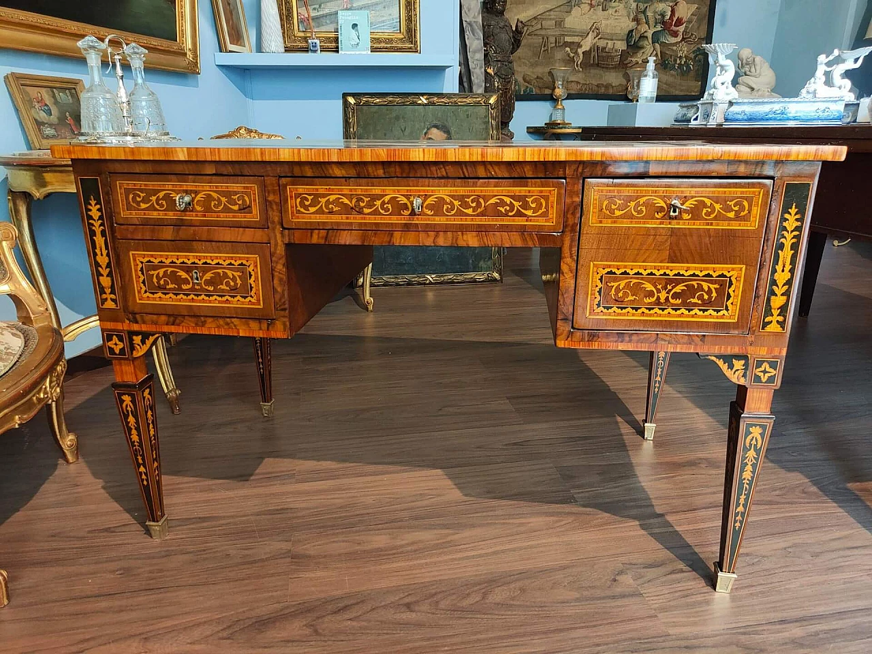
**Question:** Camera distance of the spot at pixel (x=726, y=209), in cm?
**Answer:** The spot at pixel (x=726, y=209) sits about 128.8 cm away.

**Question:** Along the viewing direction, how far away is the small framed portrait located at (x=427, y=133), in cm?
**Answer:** It's 340.8 cm away.

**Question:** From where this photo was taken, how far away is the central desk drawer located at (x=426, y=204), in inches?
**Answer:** The depth is 53.3 in.

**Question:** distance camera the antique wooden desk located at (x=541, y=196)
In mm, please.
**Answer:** Somewhere near 1327 mm.

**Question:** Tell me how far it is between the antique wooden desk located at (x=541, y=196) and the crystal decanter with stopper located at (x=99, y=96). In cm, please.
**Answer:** Straight line: 124.8 cm.

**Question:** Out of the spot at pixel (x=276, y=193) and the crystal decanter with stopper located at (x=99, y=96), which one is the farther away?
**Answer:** The crystal decanter with stopper located at (x=99, y=96) is the farther one.

